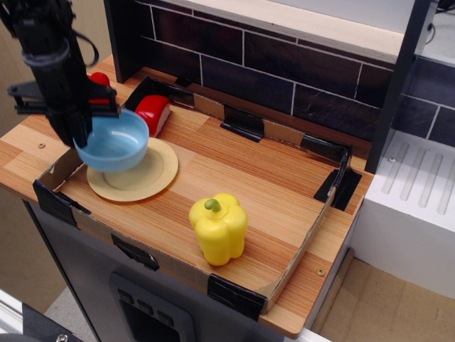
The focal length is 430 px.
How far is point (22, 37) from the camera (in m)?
0.342
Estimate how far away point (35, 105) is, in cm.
41.4
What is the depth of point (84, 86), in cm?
40.3
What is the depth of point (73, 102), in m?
0.416
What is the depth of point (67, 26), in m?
0.355
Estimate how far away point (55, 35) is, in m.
0.347
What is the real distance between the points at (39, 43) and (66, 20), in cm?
2.9
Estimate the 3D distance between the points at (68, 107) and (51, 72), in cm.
4.9
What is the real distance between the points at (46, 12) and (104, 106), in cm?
10.0
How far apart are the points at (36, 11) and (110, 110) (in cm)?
10.5
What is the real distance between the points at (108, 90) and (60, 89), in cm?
4.2
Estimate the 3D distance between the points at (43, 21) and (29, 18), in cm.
1.1
